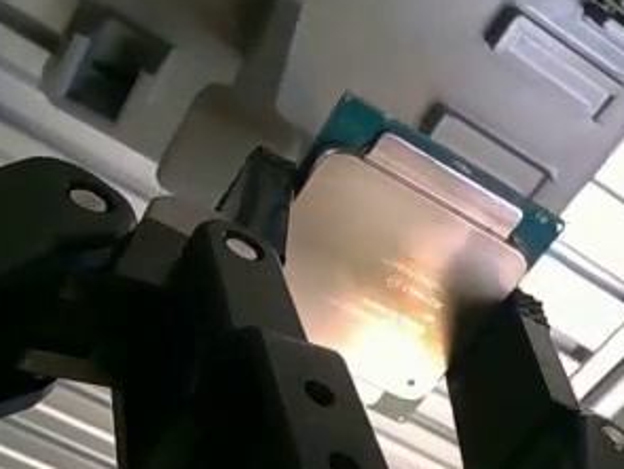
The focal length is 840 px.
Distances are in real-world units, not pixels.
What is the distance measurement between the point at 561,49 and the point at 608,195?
0.264 ft

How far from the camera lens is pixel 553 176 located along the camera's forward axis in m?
0.36

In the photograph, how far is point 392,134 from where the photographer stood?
13.2cm

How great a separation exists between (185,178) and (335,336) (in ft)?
0.27

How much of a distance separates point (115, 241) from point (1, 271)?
0.02m

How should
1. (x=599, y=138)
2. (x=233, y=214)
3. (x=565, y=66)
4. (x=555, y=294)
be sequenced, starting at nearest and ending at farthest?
(x=233, y=214) → (x=565, y=66) → (x=599, y=138) → (x=555, y=294)

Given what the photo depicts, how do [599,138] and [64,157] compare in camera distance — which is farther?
[64,157]

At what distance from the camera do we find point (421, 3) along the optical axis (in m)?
0.33

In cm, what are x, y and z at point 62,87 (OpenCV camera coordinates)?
(-9.0, -5.3, 31.3)

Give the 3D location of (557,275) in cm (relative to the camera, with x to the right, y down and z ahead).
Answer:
(11.8, 2.0, 39.4)

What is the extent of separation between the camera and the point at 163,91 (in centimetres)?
35.2

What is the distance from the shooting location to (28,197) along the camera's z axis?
102 mm

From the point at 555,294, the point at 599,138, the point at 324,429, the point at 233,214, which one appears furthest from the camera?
the point at 555,294

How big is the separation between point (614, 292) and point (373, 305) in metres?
0.29

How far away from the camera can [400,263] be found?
0.467ft

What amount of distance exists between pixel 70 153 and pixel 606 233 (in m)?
0.24

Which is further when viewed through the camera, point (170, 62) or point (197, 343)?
point (170, 62)

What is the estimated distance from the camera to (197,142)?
0.21 m

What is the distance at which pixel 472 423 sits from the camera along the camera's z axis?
0.458 ft

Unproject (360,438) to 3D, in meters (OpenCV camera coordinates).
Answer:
(0.005, 0.020, 0.082)

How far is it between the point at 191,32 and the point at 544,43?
13.9 cm

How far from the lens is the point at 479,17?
1.088 feet

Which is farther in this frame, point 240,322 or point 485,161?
point 485,161
